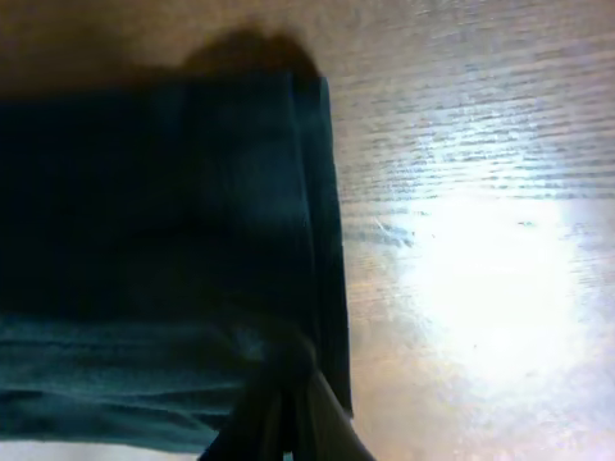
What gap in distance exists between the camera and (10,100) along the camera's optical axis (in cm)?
13.5

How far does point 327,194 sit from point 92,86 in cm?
8.9

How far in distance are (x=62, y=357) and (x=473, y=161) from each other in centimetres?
20.7

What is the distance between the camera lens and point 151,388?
211 mm

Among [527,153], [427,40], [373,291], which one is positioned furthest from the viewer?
[373,291]

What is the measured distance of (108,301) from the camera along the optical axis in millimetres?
179

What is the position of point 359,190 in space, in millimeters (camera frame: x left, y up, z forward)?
(-20, 15, 160)

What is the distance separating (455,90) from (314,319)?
0.364 ft

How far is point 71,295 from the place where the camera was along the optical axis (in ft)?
0.580

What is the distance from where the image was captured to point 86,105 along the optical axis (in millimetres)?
138

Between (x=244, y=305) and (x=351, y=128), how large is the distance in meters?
0.089

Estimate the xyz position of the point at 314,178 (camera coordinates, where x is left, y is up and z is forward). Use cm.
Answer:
(-0.2, 1.9, 15.5)

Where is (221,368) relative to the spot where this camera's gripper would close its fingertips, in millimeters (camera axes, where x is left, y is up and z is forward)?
(38, -34, 110)

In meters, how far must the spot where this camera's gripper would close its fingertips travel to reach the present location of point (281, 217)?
0.076

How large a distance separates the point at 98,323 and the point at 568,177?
0.205 m

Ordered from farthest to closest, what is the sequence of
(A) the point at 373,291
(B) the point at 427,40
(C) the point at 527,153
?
(A) the point at 373,291
(C) the point at 527,153
(B) the point at 427,40

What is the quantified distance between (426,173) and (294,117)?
54 mm

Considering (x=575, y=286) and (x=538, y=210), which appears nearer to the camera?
(x=538, y=210)

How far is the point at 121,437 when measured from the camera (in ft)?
0.795

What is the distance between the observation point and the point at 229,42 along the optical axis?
0.421 feet

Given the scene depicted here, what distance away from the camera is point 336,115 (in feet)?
0.470

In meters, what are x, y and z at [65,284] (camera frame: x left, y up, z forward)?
(0.105, -0.024, 0.175)

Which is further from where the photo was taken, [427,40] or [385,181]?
[385,181]

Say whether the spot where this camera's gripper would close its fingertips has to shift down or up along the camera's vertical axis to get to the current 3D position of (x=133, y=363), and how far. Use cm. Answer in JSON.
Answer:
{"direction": "down", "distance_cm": 3.1}

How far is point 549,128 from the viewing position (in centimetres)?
14.9

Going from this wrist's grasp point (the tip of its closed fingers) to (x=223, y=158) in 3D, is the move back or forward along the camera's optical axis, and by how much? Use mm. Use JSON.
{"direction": "forward", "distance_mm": 52}
